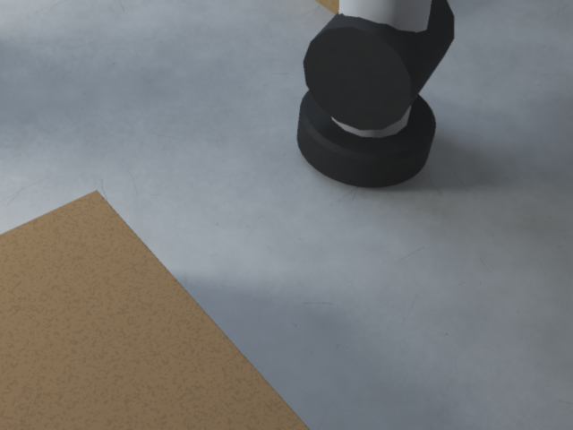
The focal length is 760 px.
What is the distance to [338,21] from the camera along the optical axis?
51.4cm

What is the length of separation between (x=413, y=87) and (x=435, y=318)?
156 mm

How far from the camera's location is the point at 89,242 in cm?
43.1

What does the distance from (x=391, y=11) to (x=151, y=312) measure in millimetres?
252

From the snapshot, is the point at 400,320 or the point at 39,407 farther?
the point at 400,320

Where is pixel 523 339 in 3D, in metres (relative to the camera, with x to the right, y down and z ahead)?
(0.156, 0.082, 0.501)

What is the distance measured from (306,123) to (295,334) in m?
0.175

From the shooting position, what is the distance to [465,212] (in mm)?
577

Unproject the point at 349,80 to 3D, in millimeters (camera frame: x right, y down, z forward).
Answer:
(44, -94, 529)

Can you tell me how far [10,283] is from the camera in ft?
1.337

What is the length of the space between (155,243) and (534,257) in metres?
0.273

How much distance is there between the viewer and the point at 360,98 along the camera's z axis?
1.756 feet

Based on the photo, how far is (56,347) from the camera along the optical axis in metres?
0.383

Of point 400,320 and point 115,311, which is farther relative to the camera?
point 400,320

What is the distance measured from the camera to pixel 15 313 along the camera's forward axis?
395 mm

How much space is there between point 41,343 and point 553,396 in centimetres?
30.7

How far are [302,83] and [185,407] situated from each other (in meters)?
0.376

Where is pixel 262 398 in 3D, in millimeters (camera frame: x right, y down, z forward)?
(-12, 90, 372)

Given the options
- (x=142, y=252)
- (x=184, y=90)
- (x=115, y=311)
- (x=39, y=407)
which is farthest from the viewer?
(x=184, y=90)

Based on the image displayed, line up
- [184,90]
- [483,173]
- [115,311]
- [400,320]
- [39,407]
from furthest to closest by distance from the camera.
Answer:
[184,90] > [483,173] > [400,320] > [115,311] > [39,407]

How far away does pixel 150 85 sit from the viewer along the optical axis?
654mm

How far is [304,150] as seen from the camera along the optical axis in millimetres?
595

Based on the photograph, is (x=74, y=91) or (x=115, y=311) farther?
(x=74, y=91)
